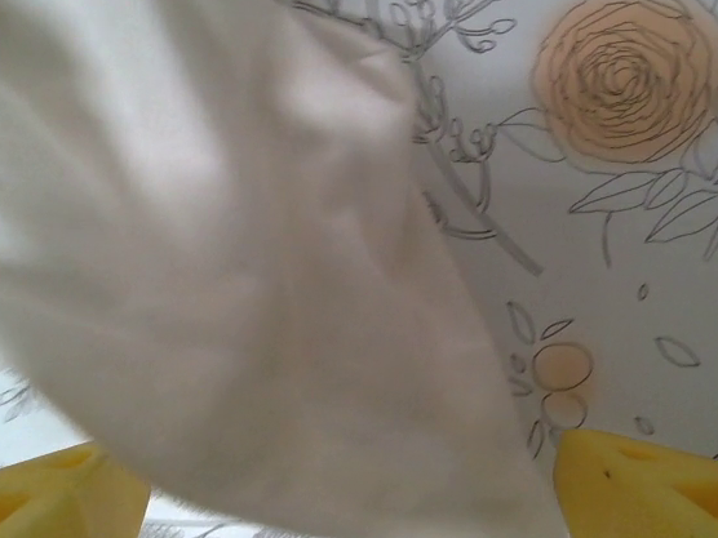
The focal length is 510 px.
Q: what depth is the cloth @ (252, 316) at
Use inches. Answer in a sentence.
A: The cloth @ (252, 316) is at a depth of 4.3 in.
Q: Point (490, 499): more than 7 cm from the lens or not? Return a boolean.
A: True
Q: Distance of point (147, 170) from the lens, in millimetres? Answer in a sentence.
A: Along the camera's viewing axis, point (147, 170) is 112 mm out.
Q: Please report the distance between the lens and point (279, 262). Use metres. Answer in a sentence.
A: Along the camera's viewing axis, point (279, 262) is 0.112 m out.
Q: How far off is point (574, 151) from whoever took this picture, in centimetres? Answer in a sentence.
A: Point (574, 151) sits 11.2 cm from the camera.
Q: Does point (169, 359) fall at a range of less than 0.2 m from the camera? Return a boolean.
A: True
